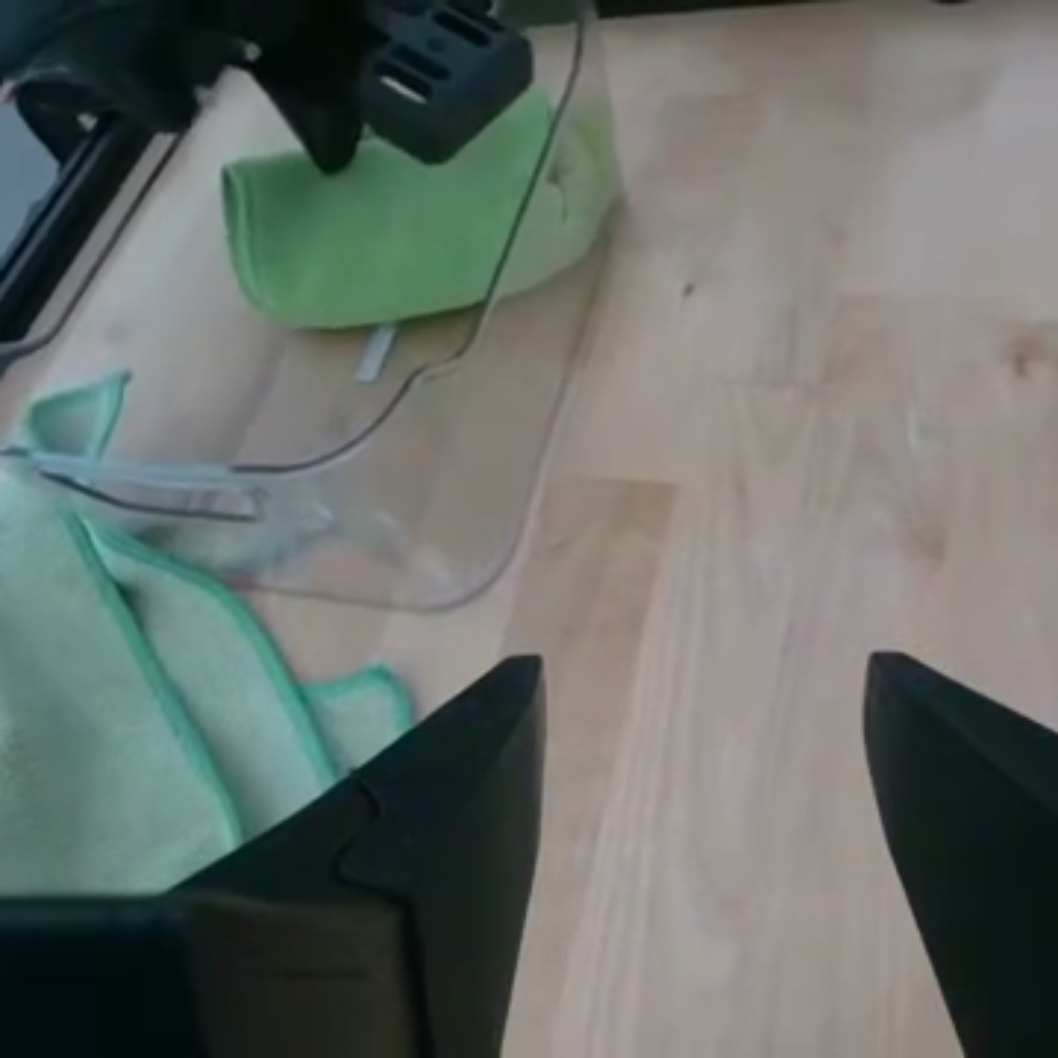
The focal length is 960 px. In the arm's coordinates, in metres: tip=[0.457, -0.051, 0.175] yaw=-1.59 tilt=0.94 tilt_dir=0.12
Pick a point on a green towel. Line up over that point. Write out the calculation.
Green towel: at (362, 245)
Where the gripper would land: (780, 961)
Gap right in the picture ≈ -0.143 m
Gap up in the picture ≈ 0.264 m
Picture right, in the arm's axes = (cos(yaw), sin(yaw)) = (cos(-1.59), sin(-1.59)) = (-0.019, -1.000)
Picture up, in the arm's axes = (-sin(yaw), cos(yaw)) = (1.000, -0.019)
Move = gap right × picture right + gap up × picture up = -0.143 × (-0.019, -1.000) + 0.264 × (1.000, -0.019) = (0.267, 0.138) m
Target = tip + move = (0.457, -0.051) + (0.267, 0.138) = (0.724, 0.087) m
Length of the move = √(0.267² + 0.138²) = 0.301 m
Lined up already (within 0.02 m)? 0.301 ≥ 0.02, so no
